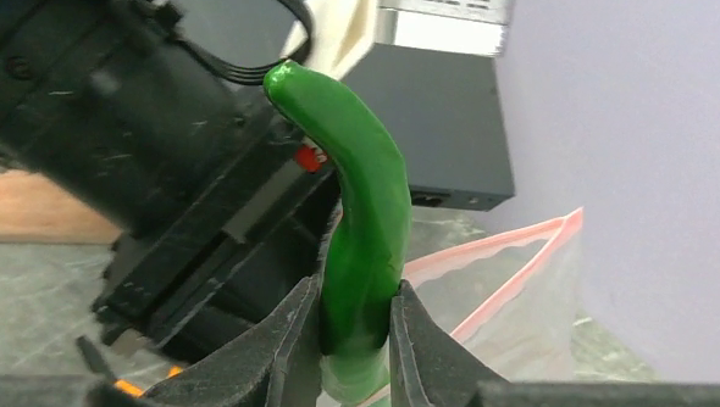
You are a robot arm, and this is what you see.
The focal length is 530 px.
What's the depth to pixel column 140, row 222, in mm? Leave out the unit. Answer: 157
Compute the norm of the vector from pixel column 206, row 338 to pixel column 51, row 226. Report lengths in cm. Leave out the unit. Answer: 45.9
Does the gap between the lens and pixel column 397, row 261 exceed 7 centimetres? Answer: yes
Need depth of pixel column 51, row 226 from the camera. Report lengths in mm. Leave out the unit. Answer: 552
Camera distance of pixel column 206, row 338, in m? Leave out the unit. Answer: 0.179
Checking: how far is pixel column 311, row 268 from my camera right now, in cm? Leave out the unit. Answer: 18.5
